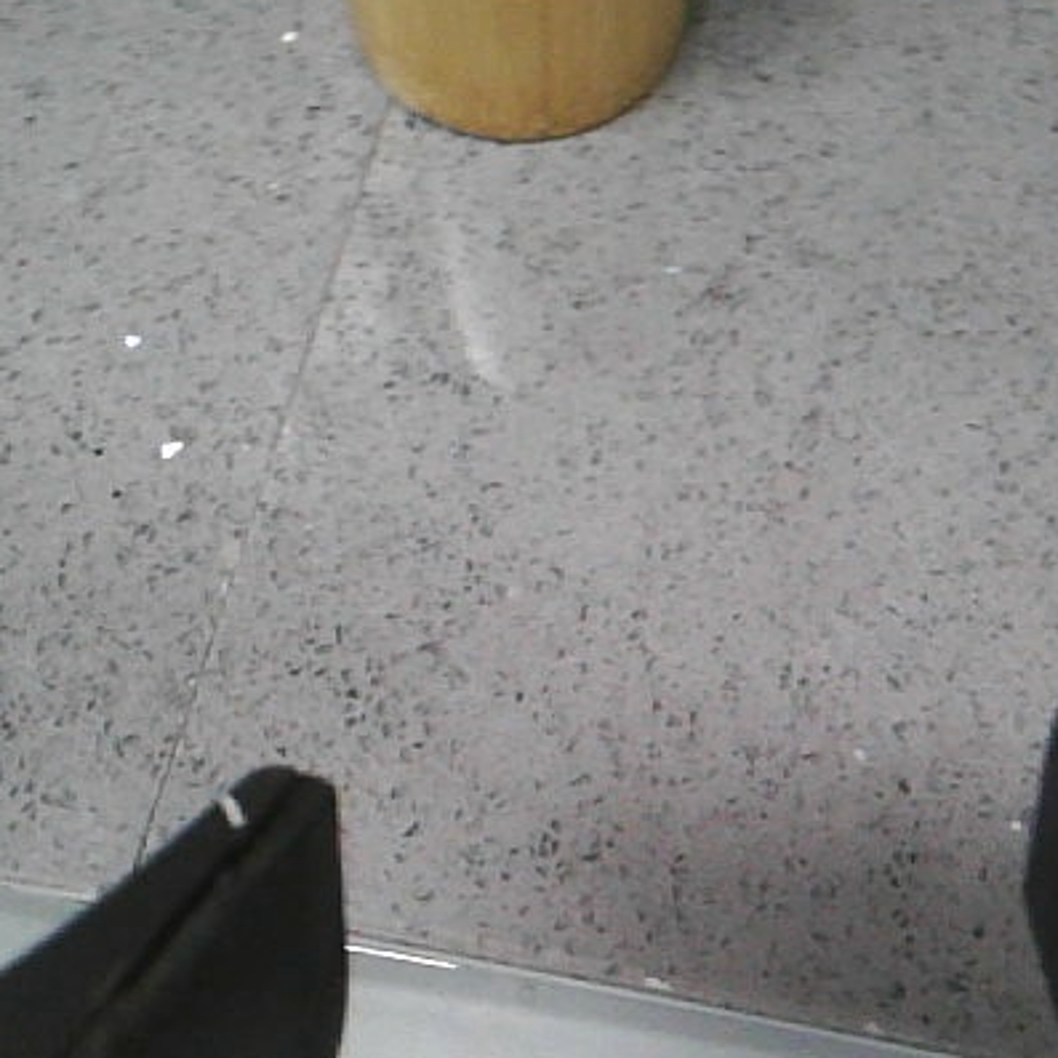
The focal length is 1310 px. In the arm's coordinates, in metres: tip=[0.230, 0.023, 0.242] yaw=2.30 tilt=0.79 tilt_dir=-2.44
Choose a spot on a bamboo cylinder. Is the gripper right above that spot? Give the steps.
Bamboo cylinder: pixel (515, 3)
Spot straight below the gripper: (666, 978)
Error right in the image ≈ -0.028 m
Error up in the image ≈ 0.180 m
Image right, in the arm's axes = (cos(yaw), sin(yaw)) = (cos(2.30), sin(2.30)) = (-0.666, 0.746)
Image up, in the arm's axes = (-sin(yaw), cos(yaw)) = (-0.746, -0.666)
Move = error right · image right + error up · image up = -0.028 · (-0.666, 0.746) + 0.180 · (-0.746, -0.666) = (-0.116, -0.141) m
New position = tip + move = (0.230, 0.023) + (-0.116, -0.141) = (0.114, -0.118) m
Distance to move = √((-0.116)² + (-0.141)²) = 0.183 m
Lined up (within 0.02 m)? 0.183 ≥ 0.02, so no
